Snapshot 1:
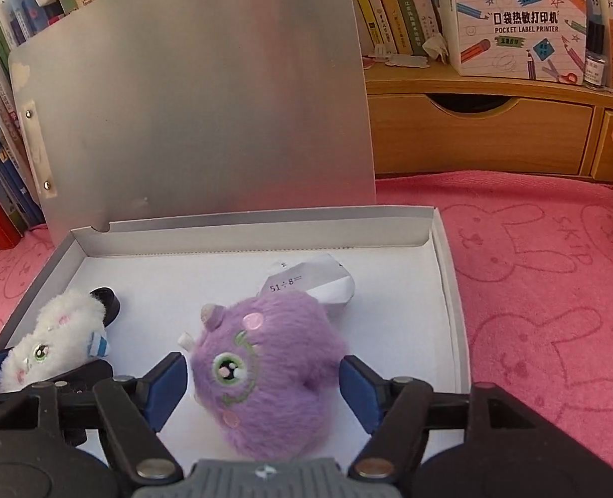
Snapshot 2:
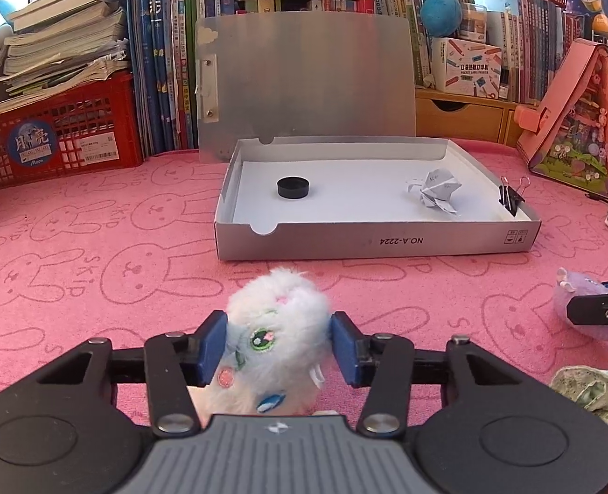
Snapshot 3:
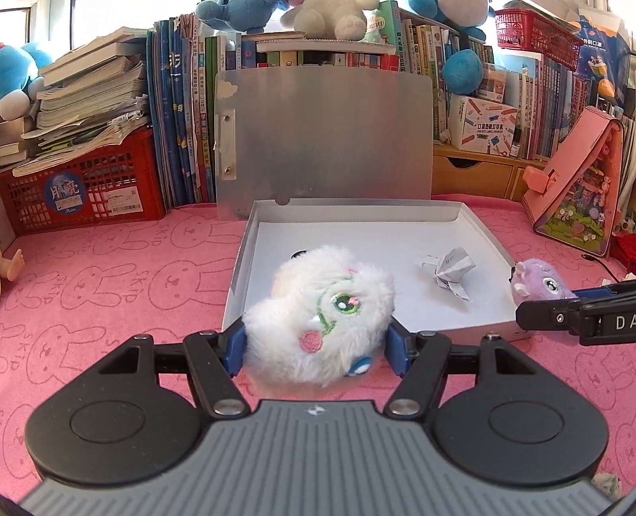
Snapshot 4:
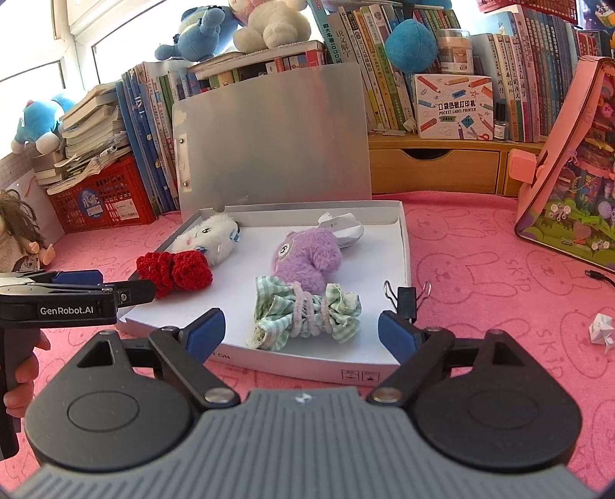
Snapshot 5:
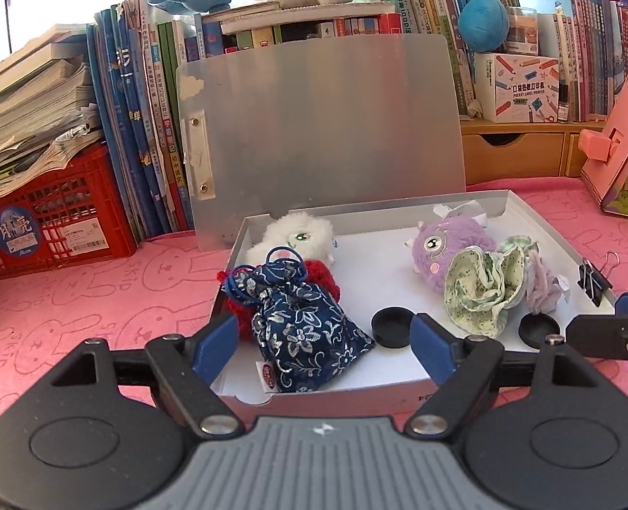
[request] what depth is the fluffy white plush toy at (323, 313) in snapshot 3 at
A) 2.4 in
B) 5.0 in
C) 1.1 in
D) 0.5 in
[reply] B
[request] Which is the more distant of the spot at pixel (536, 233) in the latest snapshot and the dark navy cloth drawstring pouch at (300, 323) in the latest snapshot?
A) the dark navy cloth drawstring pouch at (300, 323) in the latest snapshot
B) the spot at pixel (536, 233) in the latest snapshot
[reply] B
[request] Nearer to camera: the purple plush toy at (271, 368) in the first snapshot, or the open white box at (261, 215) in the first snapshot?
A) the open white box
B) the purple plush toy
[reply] B
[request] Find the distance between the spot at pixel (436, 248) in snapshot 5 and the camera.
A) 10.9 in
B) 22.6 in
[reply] A
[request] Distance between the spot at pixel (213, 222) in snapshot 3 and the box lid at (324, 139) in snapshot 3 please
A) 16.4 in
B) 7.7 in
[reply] B
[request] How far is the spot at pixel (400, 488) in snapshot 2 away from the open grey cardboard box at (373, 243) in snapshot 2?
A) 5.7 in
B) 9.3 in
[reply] B
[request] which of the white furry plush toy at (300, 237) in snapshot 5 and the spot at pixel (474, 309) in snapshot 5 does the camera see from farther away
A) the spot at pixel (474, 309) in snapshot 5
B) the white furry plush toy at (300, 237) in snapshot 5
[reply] B
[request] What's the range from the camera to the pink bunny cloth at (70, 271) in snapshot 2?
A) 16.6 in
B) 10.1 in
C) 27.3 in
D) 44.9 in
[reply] B
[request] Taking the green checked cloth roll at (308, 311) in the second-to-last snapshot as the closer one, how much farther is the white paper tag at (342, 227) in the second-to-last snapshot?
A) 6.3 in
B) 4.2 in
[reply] B
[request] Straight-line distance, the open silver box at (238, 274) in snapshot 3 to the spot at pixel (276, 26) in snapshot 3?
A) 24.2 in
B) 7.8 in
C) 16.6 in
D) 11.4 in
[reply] C
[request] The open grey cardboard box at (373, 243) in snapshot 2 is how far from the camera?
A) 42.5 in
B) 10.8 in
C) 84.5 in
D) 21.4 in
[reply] B
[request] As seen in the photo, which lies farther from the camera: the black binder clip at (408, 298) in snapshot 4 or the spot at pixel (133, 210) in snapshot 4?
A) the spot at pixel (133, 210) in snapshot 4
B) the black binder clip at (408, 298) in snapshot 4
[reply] A
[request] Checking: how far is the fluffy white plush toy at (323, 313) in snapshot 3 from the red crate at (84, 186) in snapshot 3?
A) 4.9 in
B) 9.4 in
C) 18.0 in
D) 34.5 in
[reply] C
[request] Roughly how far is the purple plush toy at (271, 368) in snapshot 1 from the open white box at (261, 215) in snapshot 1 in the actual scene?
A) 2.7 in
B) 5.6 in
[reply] B
